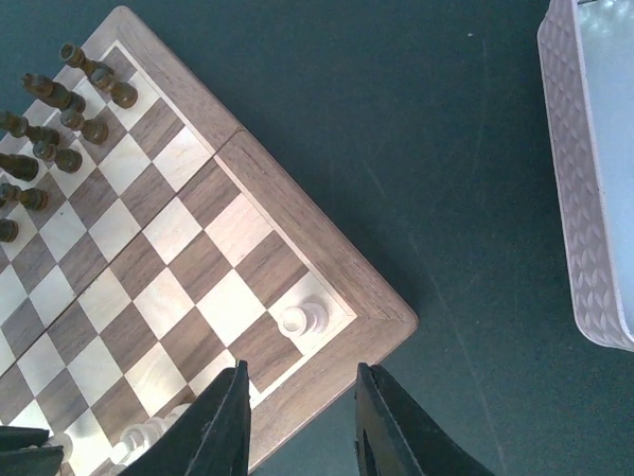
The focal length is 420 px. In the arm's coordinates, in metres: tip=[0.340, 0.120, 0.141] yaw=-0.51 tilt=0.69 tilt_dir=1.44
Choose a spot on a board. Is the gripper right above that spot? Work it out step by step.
Board: at (154, 275)
Where the gripper would land: (367, 352)
Gap right in the picture ≈ -0.121 m
Gap up in the picture ≈ 0.040 m
Picture right, in the arm's axes = (cos(yaw), sin(yaw)) = (cos(-0.51), sin(-0.51)) = (0.873, -0.488)
Picture up, in the arm's axes = (-sin(yaw), cos(yaw)) = (0.488, 0.873)
Move = gap right × picture right + gap up × picture up = -0.121 × (0.873, -0.488) + 0.040 × (0.488, 0.873) = (-0.086, 0.094) m
Goal = tip + move = (0.340, 0.120) + (-0.086, 0.094) = (0.254, 0.214) m
Distance to move = √((-0.086)² + 0.094²) = 0.127 m
Lined up (within 0.02 m)? 0.127 ≥ 0.02, so no
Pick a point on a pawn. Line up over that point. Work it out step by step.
Pawn: at (93, 128)
Where the gripper would land: (367, 352)
Gap right in the picture ≈ -0.166 m
Gap up in the picture ≈ 0.133 m
Picture right, in the arm's axes = (cos(yaw), sin(yaw)) = (cos(-0.51), sin(-0.51)) = (0.873, -0.488)
Picture up, in the arm's axes = (-sin(yaw), cos(yaw)) = (0.488, 0.873)
Move = gap right × picture right + gap up × picture up = -0.166 × (0.873, -0.488) + 0.133 × (0.488, 0.873) = (-0.080, 0.197) m
Goal = tip + move = (0.340, 0.120) + (-0.080, 0.197) = (0.260, 0.317) m
Distance to move = √((-0.080)² + 0.197²) = 0.213 m
Already lined up (within 0.02 m)? 0.213 ≥ 0.02, so no
